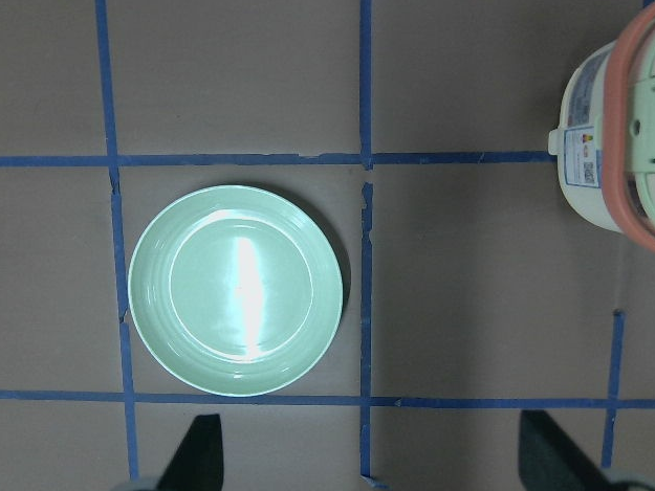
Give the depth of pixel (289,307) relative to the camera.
48.3 centimeters
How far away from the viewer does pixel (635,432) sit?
48.5 centimeters
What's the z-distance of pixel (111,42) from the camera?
45.5 centimeters
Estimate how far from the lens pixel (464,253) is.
46.8 centimeters
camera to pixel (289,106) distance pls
45.6 centimeters
